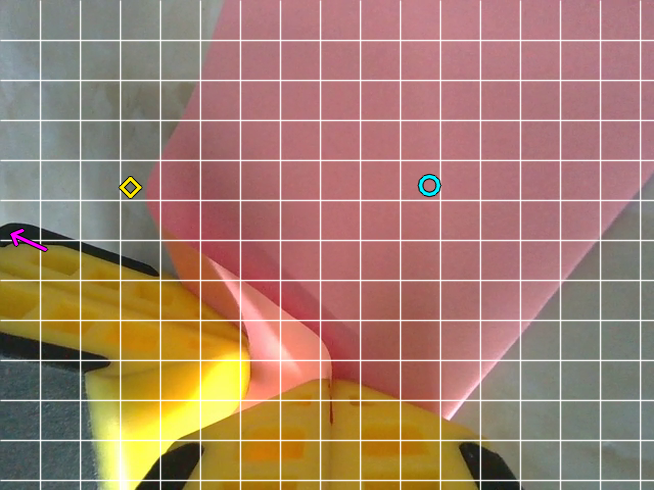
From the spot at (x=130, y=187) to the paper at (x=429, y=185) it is 9.9 cm.
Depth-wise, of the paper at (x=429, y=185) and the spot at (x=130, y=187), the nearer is the paper at (x=429, y=185).
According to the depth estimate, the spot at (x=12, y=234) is 10.0 cm from the camera.
